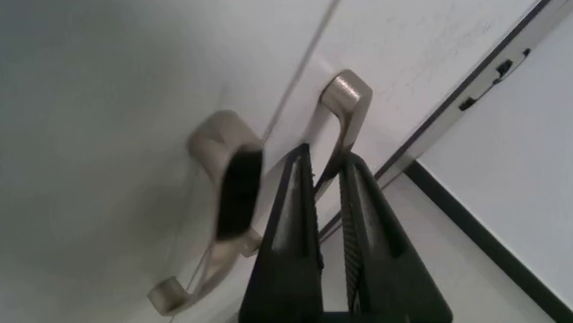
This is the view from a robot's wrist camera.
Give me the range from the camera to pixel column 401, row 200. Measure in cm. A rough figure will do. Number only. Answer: 132
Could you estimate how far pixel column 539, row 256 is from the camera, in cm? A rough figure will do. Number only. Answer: 118
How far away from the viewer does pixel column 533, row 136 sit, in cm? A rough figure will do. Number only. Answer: 106
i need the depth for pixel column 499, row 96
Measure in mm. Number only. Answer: 1076
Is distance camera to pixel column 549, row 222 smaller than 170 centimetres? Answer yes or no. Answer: yes
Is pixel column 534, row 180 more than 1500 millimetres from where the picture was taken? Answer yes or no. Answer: no
